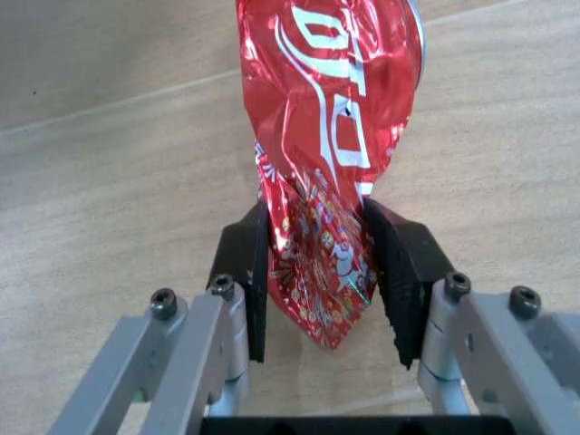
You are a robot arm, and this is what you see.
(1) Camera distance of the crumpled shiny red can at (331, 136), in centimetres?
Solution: about 12.5 cm
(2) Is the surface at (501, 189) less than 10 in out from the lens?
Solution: yes
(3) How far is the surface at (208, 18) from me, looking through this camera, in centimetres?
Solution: about 17.9 cm
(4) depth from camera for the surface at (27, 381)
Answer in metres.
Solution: about 0.132 m
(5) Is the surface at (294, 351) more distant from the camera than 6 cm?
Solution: yes
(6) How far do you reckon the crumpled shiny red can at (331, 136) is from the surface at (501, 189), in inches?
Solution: about 3.3 in
